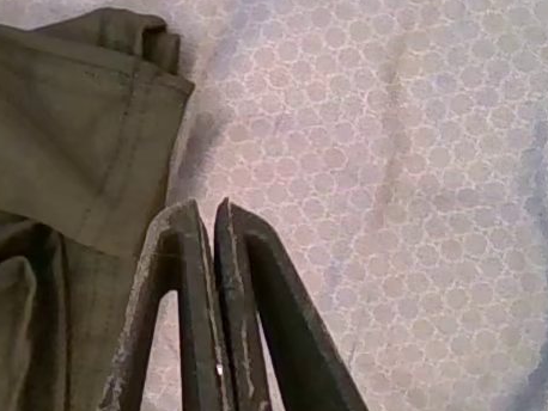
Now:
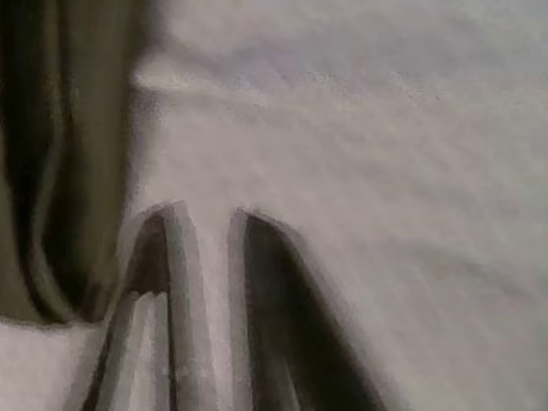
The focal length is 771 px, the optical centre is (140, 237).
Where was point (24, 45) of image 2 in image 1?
[34, 402]
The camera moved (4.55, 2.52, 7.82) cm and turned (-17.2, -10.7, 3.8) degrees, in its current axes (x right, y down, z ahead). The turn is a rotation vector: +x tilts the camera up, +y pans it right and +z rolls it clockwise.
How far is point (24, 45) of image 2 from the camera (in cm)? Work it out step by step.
Match in image 1: (34, 402)
Lens distortion: small
Corrected for the turn = (34, 402) rotated by (17.2, 10.7, -3.8) degrees = (184, 169)
Parallax in x = 184 - 24 = 160 px
Pixels from centre = 184 - 140 = 44 px
Depth = (focal length · move right - pixels from centre · move ahead) / parallax = (771 · 4.55 - 44 · 7.82) / 160 = (3508.05 - 344.08) / 160 = 3163.97 / 160 = 19.8 cm
